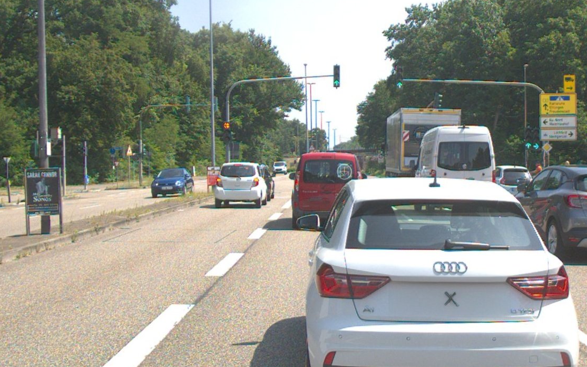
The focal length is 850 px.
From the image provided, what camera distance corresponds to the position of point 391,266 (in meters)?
4.85

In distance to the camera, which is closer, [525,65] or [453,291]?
[453,291]

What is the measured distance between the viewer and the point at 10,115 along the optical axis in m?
75.1

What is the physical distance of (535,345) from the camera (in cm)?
473

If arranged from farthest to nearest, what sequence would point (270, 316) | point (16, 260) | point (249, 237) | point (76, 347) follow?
point (249, 237), point (16, 260), point (270, 316), point (76, 347)

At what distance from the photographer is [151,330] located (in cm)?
799

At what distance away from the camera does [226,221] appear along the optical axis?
75.2 ft

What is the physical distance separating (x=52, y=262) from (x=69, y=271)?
120 cm

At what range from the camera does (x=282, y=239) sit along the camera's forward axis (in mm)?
17484

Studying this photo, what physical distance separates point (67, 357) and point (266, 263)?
6.43 m

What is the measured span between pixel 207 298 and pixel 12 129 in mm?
70923

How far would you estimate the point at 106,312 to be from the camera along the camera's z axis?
9019 mm

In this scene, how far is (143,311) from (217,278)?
9.08 feet

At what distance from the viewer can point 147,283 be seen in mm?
11035

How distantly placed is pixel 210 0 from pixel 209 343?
118 ft

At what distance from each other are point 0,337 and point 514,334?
4.91m

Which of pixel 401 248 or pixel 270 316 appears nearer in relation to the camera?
pixel 401 248

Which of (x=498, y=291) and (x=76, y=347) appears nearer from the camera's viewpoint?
(x=498, y=291)

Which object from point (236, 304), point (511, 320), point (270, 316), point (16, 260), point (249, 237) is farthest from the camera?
point (249, 237)

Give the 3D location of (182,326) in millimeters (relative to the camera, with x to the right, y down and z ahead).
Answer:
(-1046, 1282, 8186)

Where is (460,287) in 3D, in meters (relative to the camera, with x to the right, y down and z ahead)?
(0.96, 0.57, 4.84)

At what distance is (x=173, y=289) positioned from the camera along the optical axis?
10519 millimetres

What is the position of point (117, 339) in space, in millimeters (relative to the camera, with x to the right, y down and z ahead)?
(-1528, 1298, 7610)
